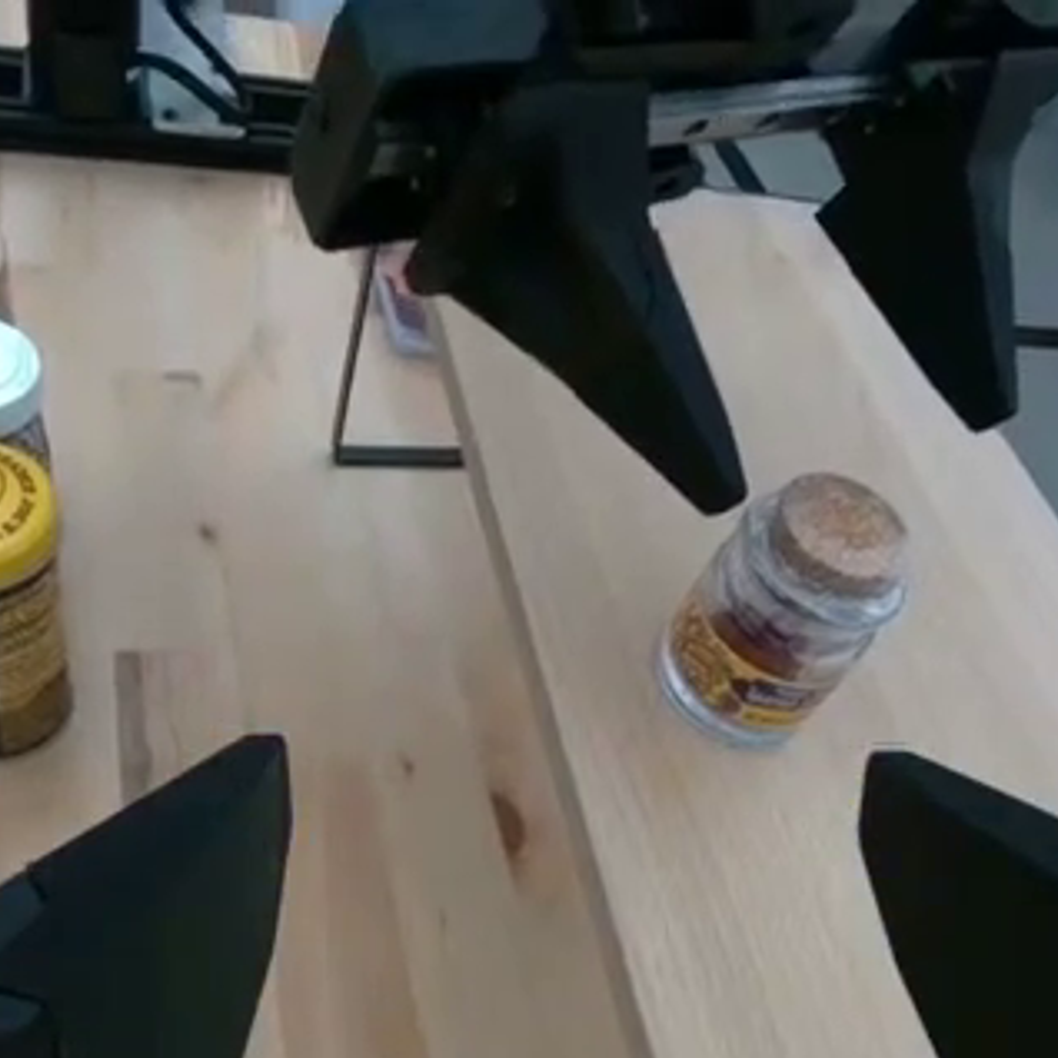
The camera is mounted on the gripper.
Operator: For the cork stopper to come late in a sideways sweep across the picture, which side should the sweep start on, right or left?
Robot: Left.
Operator: A puck slides from the cork stopper horizontally toward the right border of the image. Will it go over the image's central vertical line?
Robot: No.
